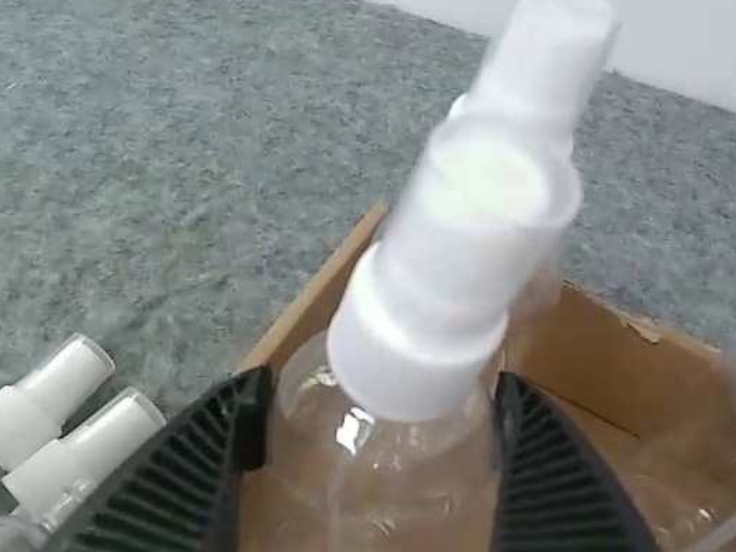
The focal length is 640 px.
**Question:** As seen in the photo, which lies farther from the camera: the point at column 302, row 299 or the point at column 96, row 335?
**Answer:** The point at column 96, row 335

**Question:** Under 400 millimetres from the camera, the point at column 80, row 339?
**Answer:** Yes

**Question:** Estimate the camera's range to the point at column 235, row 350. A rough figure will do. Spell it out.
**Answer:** Two hundred thirty-five millimetres

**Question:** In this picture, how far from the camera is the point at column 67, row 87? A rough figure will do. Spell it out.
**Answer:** Three hundred twenty millimetres

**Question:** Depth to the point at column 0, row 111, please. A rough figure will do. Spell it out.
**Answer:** Three hundred six millimetres

